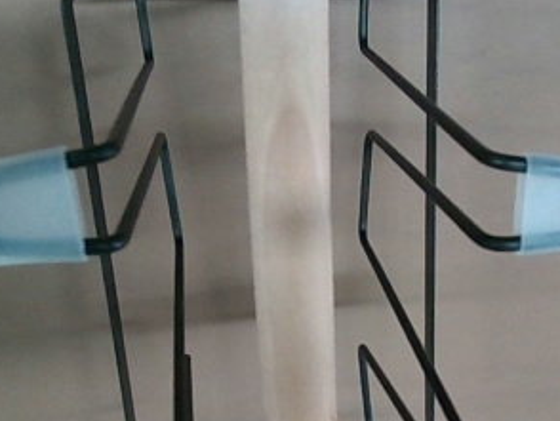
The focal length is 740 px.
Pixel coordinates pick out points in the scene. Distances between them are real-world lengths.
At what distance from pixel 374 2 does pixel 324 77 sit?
0.216 meters

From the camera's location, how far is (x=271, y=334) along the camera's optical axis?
0.404ft

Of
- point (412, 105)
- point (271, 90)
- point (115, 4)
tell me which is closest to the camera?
point (271, 90)

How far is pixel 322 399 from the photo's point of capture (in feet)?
0.414

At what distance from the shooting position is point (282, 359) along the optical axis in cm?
12.3

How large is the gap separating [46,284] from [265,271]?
0.252m

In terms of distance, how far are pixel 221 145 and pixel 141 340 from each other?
10.5 cm

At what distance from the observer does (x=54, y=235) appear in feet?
0.455

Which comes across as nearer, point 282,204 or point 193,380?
point 282,204

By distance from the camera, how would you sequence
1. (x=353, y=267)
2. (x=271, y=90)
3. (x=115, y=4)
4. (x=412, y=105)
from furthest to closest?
1. (x=353, y=267)
2. (x=412, y=105)
3. (x=115, y=4)
4. (x=271, y=90)

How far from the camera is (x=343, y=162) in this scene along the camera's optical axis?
340 mm

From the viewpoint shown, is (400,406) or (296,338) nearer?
(296,338)

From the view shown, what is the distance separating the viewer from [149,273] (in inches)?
13.84

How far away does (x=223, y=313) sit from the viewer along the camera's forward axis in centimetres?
36.2

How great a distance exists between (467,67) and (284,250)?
23.8cm

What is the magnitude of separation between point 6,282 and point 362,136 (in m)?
0.174

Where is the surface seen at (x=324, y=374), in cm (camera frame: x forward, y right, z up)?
(12.5, 0.8, -2.8)

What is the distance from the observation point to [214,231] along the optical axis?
0.347m

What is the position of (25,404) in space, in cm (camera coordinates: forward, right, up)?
(37.1, -12.5, -9.7)

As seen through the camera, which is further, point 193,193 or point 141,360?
point 141,360

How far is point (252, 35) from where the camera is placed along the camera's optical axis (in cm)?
11.2

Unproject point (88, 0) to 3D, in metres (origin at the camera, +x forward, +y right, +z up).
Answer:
(0.309, -0.074, 0.081)

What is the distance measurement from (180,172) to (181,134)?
0.056 ft
